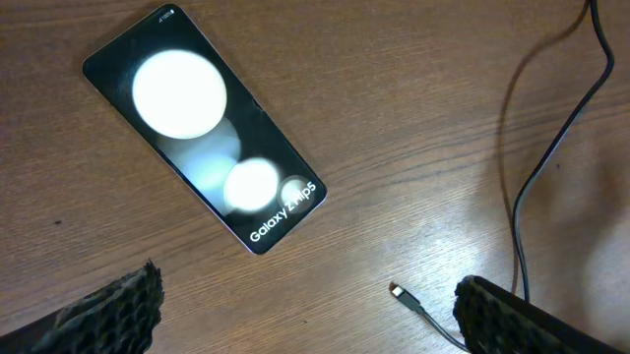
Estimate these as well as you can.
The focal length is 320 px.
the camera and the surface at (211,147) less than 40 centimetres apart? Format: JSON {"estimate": true}
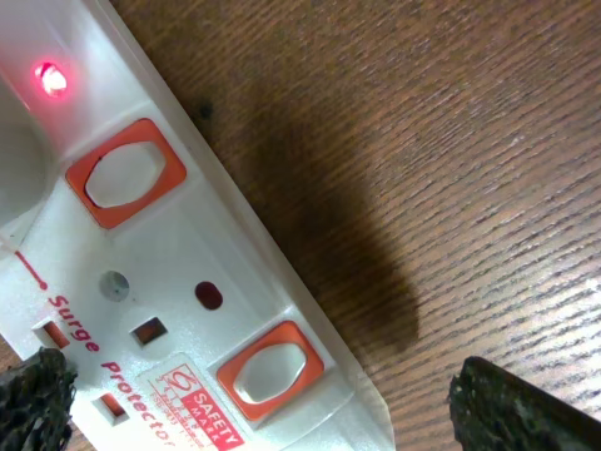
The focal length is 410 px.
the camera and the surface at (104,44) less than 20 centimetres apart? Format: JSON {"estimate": true}
